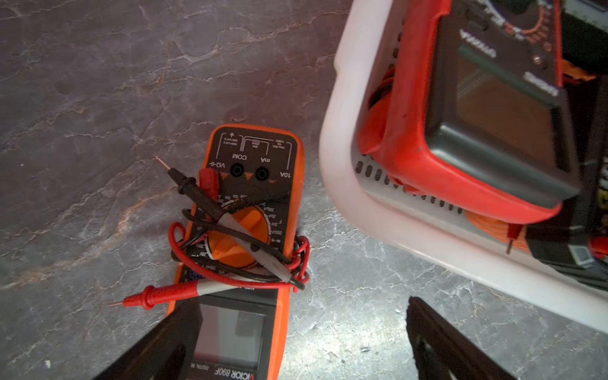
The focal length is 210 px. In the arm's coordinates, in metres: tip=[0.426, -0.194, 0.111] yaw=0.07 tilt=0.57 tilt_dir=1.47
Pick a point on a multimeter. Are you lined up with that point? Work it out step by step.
Multimeter: pixel (467, 128)
Going straight down, the gripper lands at: (294, 279)
Error right in the picture ≈ 0.061 m
Error up in the picture ≈ 0.070 m
Picture right, in the arm's axes = (cos(yaw), sin(yaw)) = (cos(0.07), sin(0.07)) = (0.998, 0.070)
Picture up, in the arm's axes = (-sin(yaw), cos(yaw)) = (-0.070, 0.998)
Move = error right · picture right + error up · picture up = 0.061 · (0.998, 0.070) + 0.070 · (-0.070, 0.998) = (0.056, 0.074) m
New position = tip + move = (0.426, -0.194) + (0.056, 0.074) = (0.482, -0.120) m
Distance to move = √(0.056² + 0.074²) = 0.093 m
Lined up (within 0.02 m)? 0.093 ≥ 0.02, so no
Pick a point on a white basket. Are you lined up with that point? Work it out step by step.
White basket: pixel (423, 226)
Going straight down, the gripper lands at: (294, 279)
Error right in the picture ≈ 0.053 m
Error up in the picture ≈ 0.034 m
Picture right, in the arm's axes = (cos(yaw), sin(yaw)) = (cos(0.07), sin(0.07)) = (0.998, 0.070)
Picture up, in the arm's axes = (-sin(yaw), cos(yaw)) = (-0.070, 0.998)
Move = error right · picture right + error up · picture up = 0.053 · (0.998, 0.070) + 0.034 · (-0.070, 0.998) = (0.051, 0.038) m
New position = tip + move = (0.426, -0.194) + (0.051, 0.038) = (0.477, -0.156) m
Distance to move = √(0.051² + 0.038²) = 0.064 m
Lined up (within 0.02 m)? 0.064 ≥ 0.02, so no
